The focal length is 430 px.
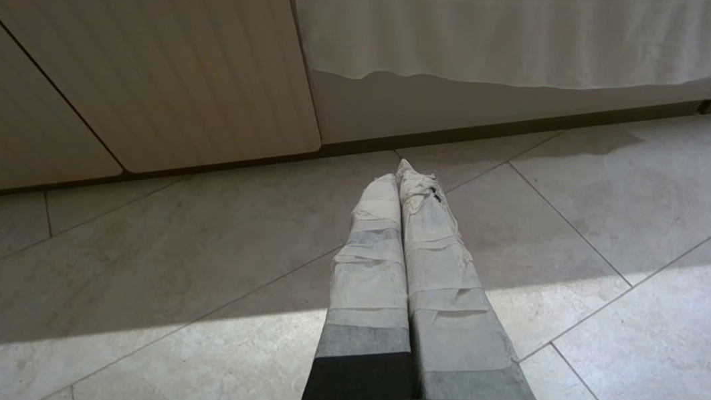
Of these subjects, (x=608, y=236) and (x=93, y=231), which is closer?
(x=608, y=236)

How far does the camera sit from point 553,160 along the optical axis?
93.1cm

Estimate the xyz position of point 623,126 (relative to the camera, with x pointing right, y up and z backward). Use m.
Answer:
(0.614, 0.168, -0.971)

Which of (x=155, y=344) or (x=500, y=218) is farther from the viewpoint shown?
(x=500, y=218)

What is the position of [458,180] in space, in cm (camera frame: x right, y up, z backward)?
(22.2, 4.2, -92.1)

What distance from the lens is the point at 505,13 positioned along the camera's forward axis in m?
0.705

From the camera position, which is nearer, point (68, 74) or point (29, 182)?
point (68, 74)

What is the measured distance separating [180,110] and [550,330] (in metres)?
0.772

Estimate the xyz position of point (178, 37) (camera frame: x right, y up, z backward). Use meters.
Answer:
(-0.278, 0.257, -0.687)

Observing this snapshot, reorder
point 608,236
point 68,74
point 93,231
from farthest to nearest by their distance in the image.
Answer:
point 93,231 > point 608,236 > point 68,74

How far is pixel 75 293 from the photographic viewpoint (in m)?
0.839

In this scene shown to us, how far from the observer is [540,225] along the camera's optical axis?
84.0 cm

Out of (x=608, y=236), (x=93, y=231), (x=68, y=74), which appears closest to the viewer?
(x=68, y=74)

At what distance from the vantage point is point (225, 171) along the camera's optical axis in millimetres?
993

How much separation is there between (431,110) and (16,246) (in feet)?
3.027

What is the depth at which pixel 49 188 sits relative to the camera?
1005 mm

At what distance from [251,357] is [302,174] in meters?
0.407

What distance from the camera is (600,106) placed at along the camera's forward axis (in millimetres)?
921

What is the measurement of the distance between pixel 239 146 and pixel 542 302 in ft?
2.167

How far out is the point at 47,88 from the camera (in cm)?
74.7

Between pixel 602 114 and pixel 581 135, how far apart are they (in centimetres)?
6.0

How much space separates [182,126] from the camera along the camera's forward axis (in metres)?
0.842

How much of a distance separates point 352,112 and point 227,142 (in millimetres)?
264
